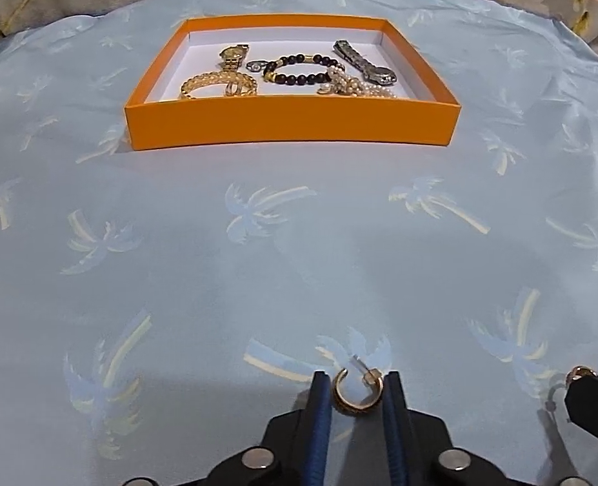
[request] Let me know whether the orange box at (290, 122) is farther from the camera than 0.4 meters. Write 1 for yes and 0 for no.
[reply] 0
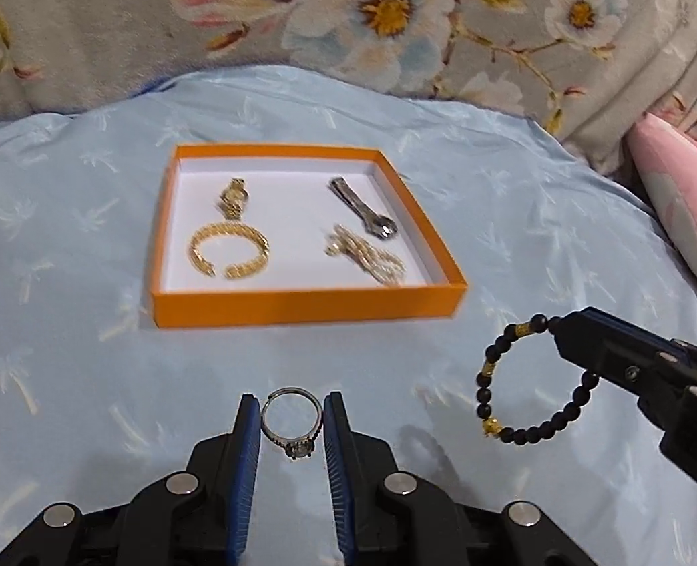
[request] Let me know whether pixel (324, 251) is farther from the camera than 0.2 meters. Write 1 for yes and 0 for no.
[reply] 1
